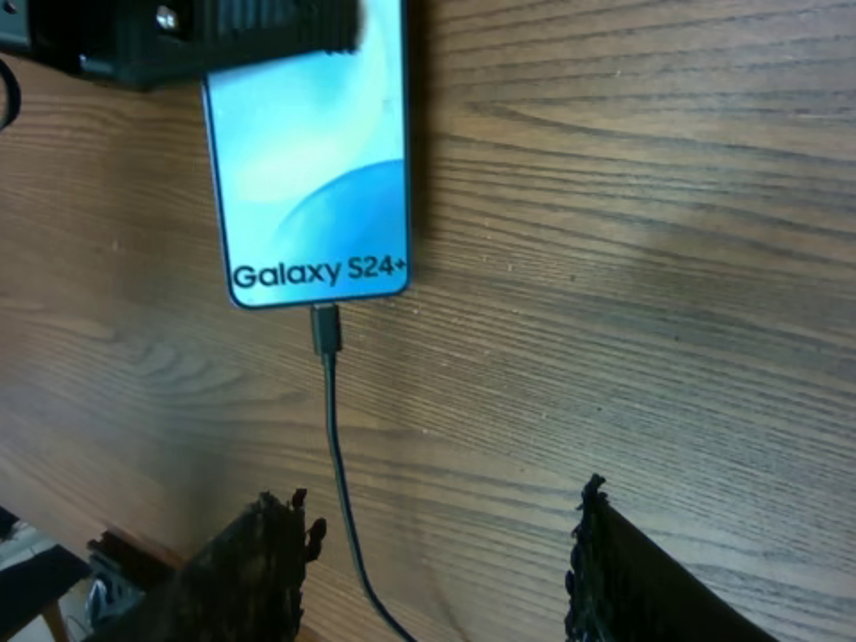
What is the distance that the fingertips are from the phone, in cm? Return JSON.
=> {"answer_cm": 17.4}
